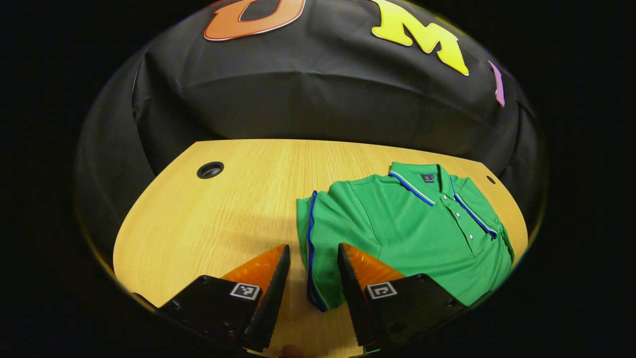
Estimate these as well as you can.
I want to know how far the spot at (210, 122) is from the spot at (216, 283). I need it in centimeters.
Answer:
38.7cm.
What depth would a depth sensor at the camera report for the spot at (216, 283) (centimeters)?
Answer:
6.0cm.
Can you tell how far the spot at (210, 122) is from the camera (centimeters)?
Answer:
29.7cm.
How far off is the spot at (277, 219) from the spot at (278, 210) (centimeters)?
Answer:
1.4cm.
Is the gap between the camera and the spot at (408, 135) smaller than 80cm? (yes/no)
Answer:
Yes.
